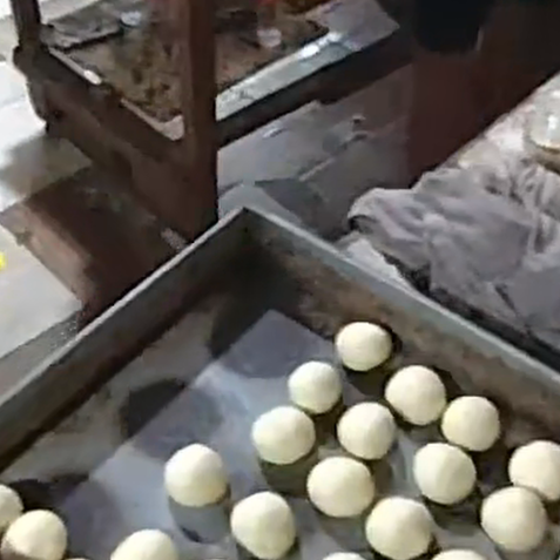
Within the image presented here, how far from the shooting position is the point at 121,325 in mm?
792

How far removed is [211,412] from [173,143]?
1390 mm

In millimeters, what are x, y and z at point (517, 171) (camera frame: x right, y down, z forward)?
(240, -109, 915)

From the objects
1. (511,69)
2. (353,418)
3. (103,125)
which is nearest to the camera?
(353,418)

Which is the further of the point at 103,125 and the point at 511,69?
the point at 103,125

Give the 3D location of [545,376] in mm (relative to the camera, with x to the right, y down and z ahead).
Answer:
(220, 80, 743)

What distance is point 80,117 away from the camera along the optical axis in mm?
2380

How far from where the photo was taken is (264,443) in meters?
0.744

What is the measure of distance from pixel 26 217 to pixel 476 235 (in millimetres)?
1757

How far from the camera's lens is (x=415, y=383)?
77.2cm

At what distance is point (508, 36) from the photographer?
1.977 m

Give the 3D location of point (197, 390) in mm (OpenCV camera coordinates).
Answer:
(-71, 96, 783)

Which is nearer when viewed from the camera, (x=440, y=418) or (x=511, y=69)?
(x=440, y=418)

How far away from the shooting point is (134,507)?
27.96 inches

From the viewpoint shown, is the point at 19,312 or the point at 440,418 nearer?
the point at 440,418

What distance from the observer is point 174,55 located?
2.125m

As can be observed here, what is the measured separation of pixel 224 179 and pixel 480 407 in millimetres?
1688

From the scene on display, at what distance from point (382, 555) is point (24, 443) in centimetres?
30.2

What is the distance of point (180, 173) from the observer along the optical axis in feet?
6.787

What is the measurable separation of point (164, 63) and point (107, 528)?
1612 mm

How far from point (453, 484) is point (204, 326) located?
0.883 feet

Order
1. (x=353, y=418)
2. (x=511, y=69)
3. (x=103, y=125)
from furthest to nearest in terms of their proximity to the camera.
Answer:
(x=103, y=125), (x=511, y=69), (x=353, y=418)

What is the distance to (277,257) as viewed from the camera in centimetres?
85.6
